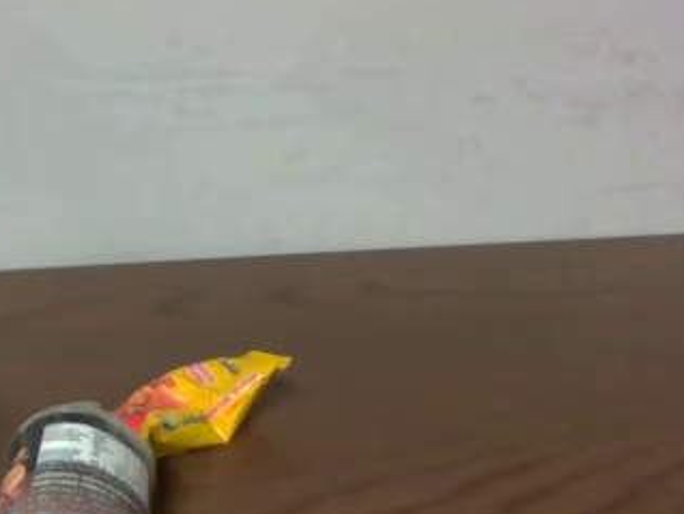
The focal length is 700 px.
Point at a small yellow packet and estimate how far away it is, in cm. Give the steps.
Location: (188, 409)
Endpoints: (196, 363), (217, 444)
Size in pixels = √((217 - 196)² + (444 - 363)²) = 84 px
Physical size ≈ 4.9 cm
Depth = focal length × physical size / size in pixels = 700 × 4.9 / 84 = 40.8 cm
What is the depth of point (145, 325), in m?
0.51
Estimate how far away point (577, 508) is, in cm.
34.2
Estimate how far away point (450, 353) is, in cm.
46.8
